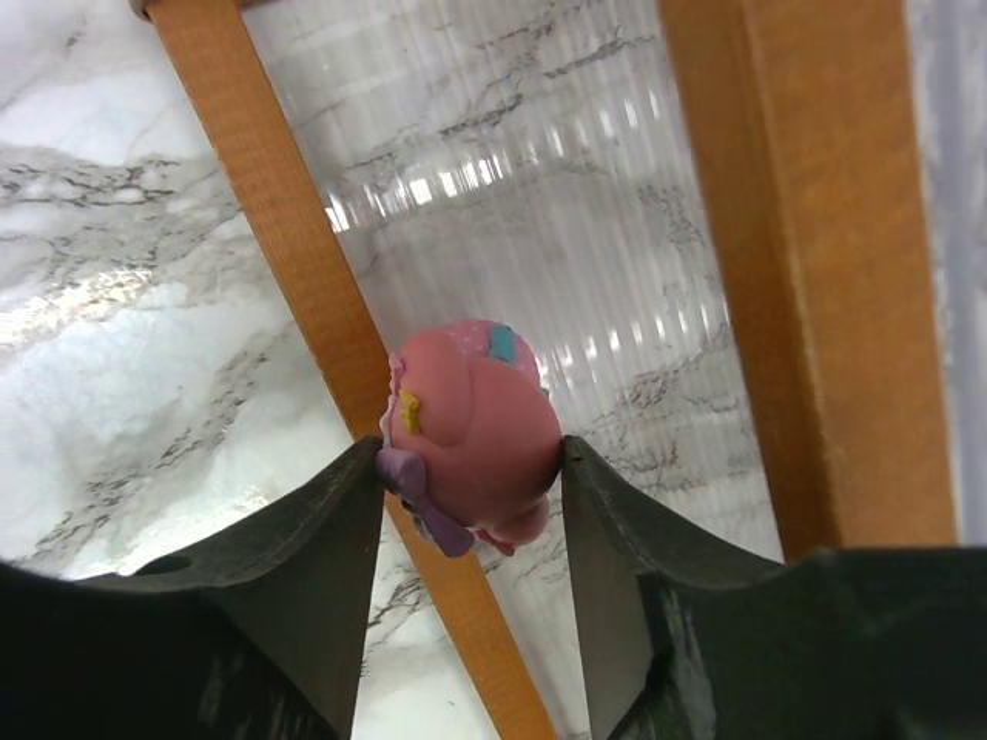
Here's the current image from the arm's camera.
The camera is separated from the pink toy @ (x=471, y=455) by 13.2 cm.
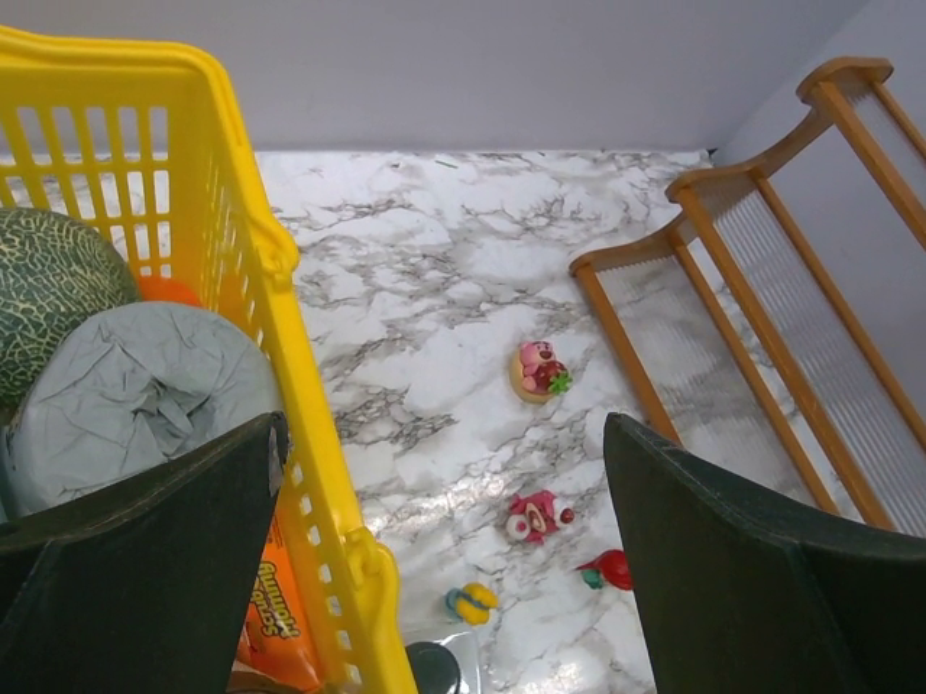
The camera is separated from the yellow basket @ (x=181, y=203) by 39.0 cm.
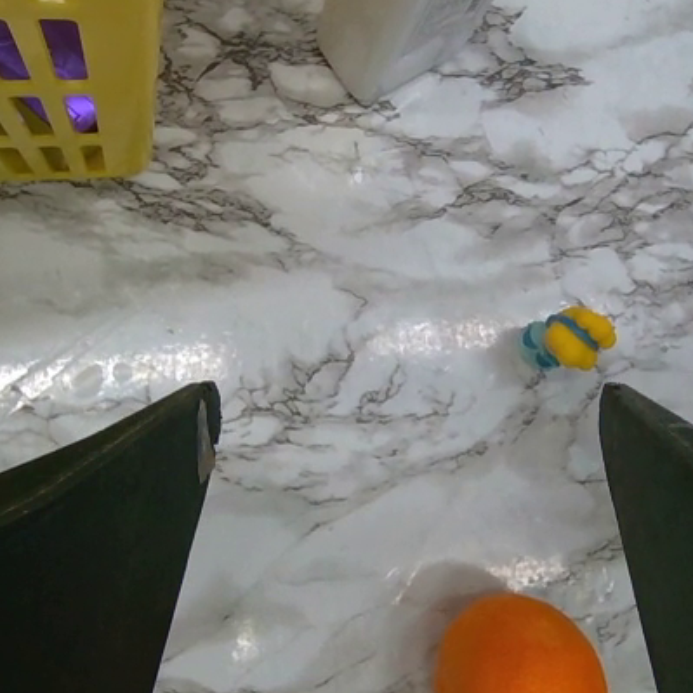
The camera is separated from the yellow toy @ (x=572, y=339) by 32.1 cm.
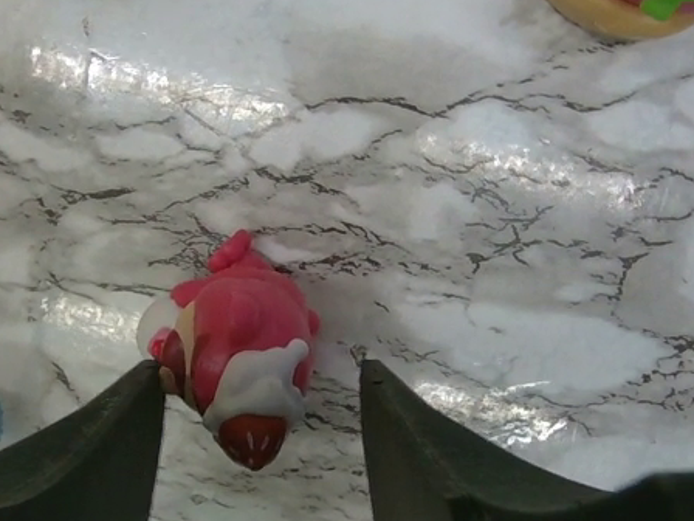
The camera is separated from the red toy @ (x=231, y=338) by 13.5 cm.
